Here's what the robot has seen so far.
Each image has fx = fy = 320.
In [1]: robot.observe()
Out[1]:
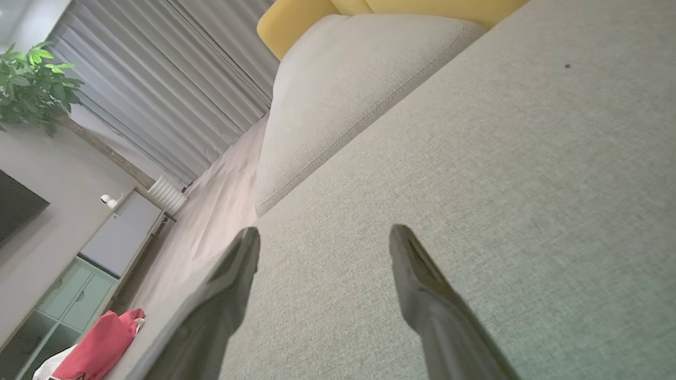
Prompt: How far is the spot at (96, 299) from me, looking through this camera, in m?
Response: Around 1.96 meters

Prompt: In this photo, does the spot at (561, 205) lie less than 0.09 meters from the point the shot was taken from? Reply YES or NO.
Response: NO

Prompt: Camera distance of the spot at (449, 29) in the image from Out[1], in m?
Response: Around 0.58 meters

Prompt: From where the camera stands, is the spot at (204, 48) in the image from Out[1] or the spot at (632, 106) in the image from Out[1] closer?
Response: The spot at (632, 106) in the image from Out[1]

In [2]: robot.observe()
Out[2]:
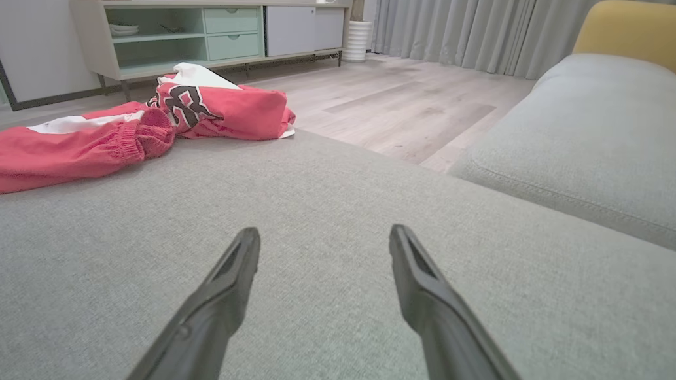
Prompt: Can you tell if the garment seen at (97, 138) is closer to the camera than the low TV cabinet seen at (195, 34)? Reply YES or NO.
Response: YES

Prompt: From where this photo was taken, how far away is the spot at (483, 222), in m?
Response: Around 0.28 meters

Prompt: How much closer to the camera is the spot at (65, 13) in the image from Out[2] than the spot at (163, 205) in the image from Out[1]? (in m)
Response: 1.42 meters

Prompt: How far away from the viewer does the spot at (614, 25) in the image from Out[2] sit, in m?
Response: Around 2.08 meters

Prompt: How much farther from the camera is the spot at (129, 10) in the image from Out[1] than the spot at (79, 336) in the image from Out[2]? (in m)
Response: 3.00 meters

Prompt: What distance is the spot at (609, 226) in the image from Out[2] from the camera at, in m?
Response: Around 0.43 meters

